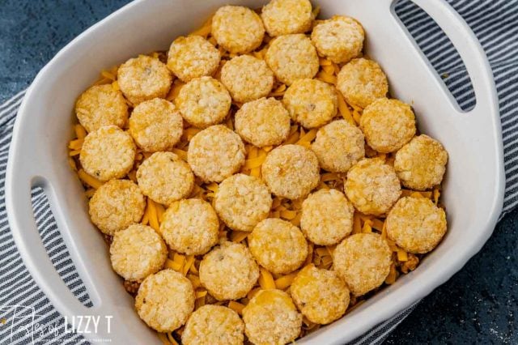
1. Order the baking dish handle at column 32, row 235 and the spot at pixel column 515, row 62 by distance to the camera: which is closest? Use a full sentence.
Weighing the baking dish handle at column 32, row 235 against the spot at pixel column 515, row 62 for camera distance, the nearer is the baking dish handle at column 32, row 235.
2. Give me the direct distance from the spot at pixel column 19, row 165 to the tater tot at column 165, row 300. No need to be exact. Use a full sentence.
A straight line from the spot at pixel column 19, row 165 to the tater tot at column 165, row 300 would be 14 cm long.
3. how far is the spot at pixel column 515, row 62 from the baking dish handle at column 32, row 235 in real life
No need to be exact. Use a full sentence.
A straight line from the baking dish handle at column 32, row 235 to the spot at pixel column 515, row 62 would be 44 cm long.
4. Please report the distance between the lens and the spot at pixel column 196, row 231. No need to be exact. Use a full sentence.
From the viewpoint of this photo, the spot at pixel column 196, row 231 is 68 cm away.
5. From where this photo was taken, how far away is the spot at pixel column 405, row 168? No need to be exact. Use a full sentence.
The estimated depth of the spot at pixel column 405, row 168 from the camera is 71 cm.
